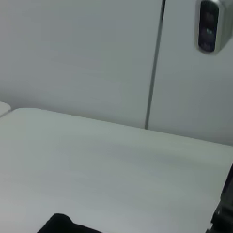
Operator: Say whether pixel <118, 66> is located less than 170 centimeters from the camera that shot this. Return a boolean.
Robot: True
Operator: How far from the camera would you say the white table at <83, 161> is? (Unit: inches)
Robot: 26.6 inches.
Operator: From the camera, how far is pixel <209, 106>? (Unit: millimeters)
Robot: 815 millimeters.
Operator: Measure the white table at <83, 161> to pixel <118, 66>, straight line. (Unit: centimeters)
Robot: 20.2 centimeters.
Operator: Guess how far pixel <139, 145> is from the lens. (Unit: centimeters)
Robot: 75.7 centimeters.
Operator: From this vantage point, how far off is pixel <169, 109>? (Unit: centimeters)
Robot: 82.9 centimeters.
